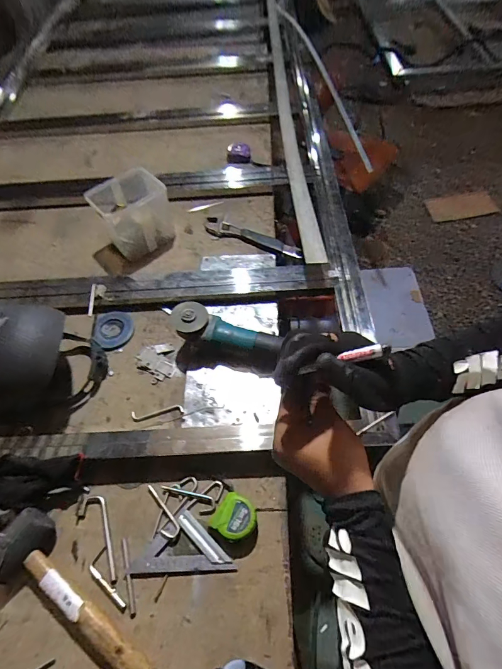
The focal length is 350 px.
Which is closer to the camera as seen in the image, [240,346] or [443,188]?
[240,346]

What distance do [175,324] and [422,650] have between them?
552 mm

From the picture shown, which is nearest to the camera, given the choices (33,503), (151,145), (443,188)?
(33,503)

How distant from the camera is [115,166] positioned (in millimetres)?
1136

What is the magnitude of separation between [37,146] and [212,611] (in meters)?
1.25

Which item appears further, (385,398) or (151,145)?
(151,145)

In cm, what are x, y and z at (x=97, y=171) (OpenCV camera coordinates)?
(-50.1, -52.9, 115.0)

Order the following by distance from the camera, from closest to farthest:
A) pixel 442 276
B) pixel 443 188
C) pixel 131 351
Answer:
1. pixel 131 351
2. pixel 442 276
3. pixel 443 188

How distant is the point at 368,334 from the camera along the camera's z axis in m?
0.78

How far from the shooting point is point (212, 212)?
3.131 feet

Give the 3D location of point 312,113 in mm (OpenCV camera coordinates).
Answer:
(175, -630, 1007)

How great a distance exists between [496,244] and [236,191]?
5.807 ft

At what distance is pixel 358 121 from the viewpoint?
1.46 meters

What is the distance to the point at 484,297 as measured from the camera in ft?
5.91

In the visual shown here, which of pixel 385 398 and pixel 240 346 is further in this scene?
pixel 240 346

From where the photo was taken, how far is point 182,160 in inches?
43.69

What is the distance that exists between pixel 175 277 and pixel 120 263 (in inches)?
6.74

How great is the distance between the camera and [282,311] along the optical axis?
1638mm

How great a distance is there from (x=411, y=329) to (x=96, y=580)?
1.58 meters

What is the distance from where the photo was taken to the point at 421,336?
67.06 inches

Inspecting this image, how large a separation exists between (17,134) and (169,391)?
3.070 feet

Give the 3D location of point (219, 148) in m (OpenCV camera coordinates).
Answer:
(-0.096, -0.572, 1.087)

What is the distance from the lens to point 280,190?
97.9 centimetres
